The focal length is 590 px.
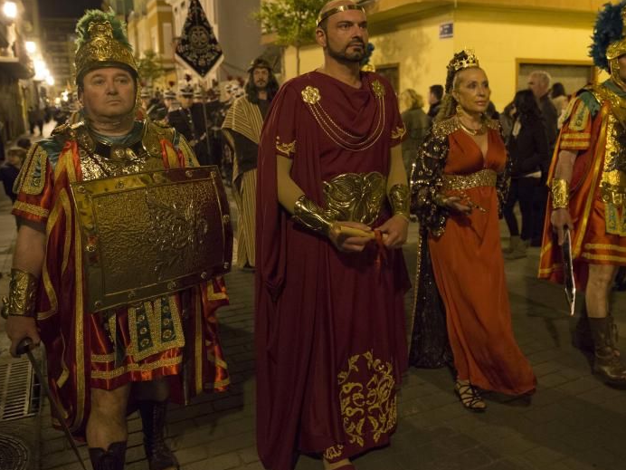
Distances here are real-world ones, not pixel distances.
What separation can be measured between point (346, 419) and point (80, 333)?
1.36 m

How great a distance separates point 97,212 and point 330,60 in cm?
133

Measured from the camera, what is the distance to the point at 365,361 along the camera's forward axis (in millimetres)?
3057

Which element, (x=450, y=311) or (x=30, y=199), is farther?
(x=450, y=311)

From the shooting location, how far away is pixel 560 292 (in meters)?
5.94

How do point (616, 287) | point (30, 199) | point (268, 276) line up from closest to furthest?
point (30, 199), point (268, 276), point (616, 287)

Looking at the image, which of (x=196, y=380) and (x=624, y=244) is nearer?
(x=196, y=380)

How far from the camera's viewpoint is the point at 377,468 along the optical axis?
10.3ft

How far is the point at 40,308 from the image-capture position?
103 inches

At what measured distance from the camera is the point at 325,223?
2711 millimetres

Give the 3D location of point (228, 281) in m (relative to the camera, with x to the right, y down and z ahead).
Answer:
(-0.94, 0.52, 6.79)

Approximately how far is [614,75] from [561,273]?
55.5 inches

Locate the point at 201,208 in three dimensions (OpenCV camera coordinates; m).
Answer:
(-0.49, -0.12, 2.69)

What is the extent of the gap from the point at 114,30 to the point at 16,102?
3873 centimetres

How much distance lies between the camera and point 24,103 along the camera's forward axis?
42833 millimetres

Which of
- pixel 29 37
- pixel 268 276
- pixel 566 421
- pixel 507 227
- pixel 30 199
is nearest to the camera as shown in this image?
pixel 30 199

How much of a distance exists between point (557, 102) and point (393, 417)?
279 inches

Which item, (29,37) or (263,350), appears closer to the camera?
(263,350)

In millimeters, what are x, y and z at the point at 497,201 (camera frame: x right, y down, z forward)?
(1177, -214, 3688)

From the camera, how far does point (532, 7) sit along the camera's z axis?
12.5 meters

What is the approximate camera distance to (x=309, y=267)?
2.95 meters

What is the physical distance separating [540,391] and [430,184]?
5.25ft

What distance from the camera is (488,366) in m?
3.68
